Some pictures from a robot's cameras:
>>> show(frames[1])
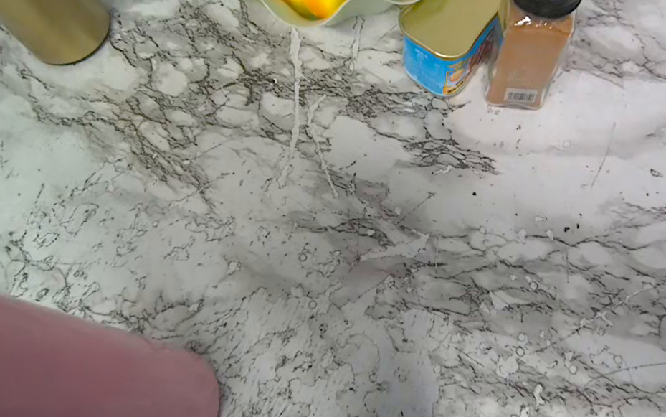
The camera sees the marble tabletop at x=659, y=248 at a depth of 28.3 cm.
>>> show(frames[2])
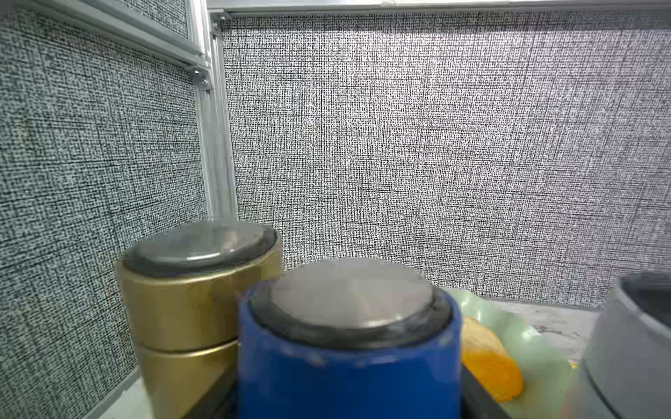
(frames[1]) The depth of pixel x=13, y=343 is 15.6 cm.
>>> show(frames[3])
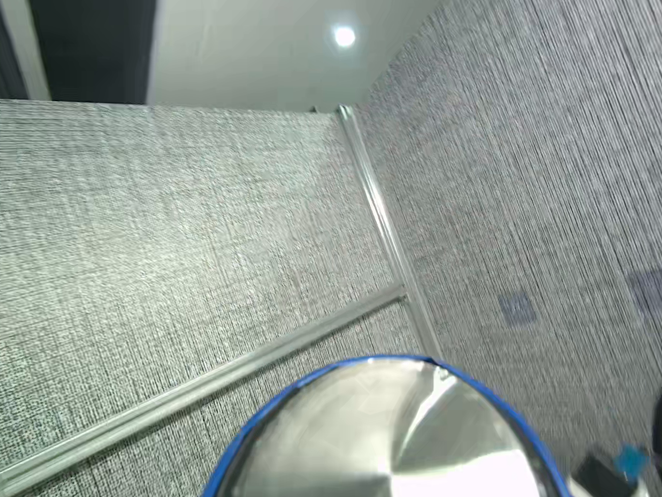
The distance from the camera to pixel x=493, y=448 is 6.9 cm.
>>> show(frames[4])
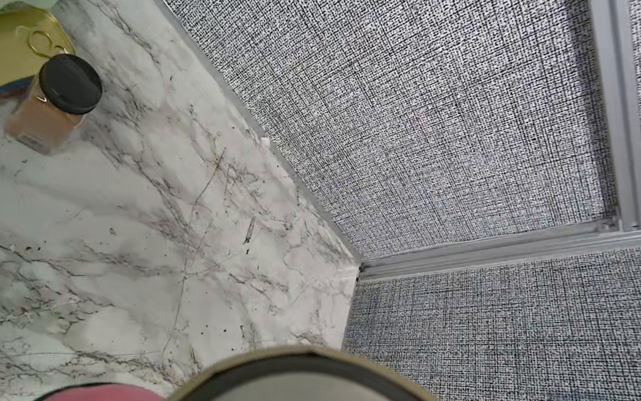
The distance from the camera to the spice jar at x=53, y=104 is 27.3 cm.
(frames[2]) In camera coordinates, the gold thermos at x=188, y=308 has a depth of 8.2 cm.
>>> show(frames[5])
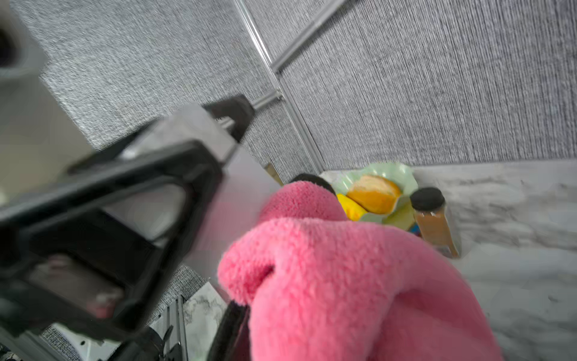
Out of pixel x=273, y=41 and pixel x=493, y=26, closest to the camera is pixel x=493, y=26.
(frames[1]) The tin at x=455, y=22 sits 30.8 cm from the camera.
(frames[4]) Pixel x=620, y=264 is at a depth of 58.5 cm.
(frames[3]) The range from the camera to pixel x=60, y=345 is 50.7 cm.
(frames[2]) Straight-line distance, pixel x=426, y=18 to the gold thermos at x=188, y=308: 48.2 cm.
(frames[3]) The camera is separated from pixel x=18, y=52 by 158.0 cm.
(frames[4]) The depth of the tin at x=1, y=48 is 28.8 cm.
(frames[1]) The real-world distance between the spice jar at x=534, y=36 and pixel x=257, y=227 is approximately 20.7 cm.
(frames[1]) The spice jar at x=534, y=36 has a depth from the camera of 26.4 cm.
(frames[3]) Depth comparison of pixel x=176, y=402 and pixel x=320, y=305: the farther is pixel x=320, y=305.
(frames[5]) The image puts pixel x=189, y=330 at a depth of 52.8 cm.
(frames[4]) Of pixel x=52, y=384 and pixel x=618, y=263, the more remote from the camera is pixel x=618, y=263.
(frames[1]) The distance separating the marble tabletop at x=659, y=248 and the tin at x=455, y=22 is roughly 19.0 cm.
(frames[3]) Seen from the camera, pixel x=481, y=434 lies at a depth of 7.2 cm.
